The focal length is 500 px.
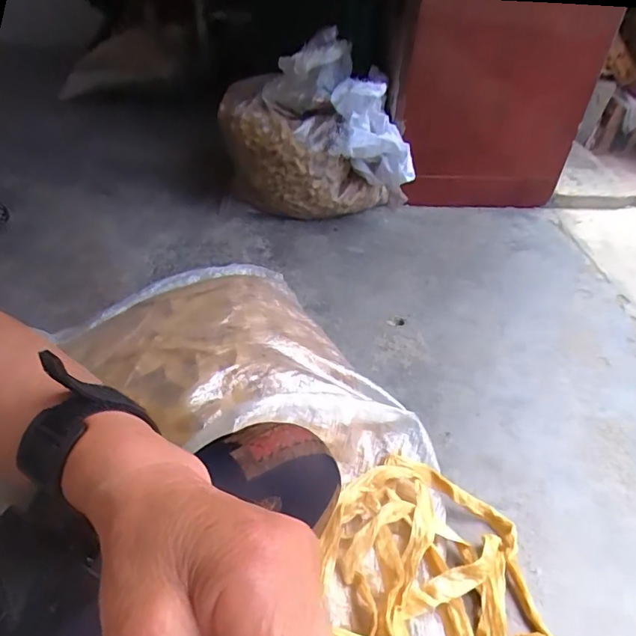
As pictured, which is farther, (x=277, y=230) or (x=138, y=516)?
(x=277, y=230)

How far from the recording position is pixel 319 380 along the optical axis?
0.773 m

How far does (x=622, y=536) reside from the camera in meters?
0.760

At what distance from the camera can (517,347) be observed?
1.064 m

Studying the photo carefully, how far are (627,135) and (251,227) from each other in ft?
5.838

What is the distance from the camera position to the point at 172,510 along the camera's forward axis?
173mm

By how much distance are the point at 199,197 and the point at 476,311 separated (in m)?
0.922

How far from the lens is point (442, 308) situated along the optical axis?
1.161 metres

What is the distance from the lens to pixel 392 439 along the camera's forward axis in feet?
2.546

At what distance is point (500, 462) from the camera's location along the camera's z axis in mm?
841

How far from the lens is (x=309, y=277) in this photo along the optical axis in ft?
3.925

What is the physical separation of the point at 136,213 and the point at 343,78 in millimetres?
757

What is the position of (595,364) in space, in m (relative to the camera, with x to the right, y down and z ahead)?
(0.576, 0.096, 1.039)

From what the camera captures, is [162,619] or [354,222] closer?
[162,619]

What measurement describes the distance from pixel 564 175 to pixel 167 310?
1.508 m

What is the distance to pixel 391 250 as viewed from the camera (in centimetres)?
135.0

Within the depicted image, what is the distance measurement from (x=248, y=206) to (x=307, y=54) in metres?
0.423

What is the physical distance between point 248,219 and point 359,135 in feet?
1.224

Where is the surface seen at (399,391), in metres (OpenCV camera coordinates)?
(0.154, 0.139, 0.946)

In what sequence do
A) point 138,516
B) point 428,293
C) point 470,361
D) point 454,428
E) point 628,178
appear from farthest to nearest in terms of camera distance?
point 628,178, point 428,293, point 470,361, point 454,428, point 138,516

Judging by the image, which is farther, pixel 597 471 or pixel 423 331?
pixel 423 331

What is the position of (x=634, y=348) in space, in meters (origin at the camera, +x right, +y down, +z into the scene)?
(0.702, 0.067, 1.109)

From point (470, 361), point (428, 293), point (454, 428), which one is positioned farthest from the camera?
point (428, 293)
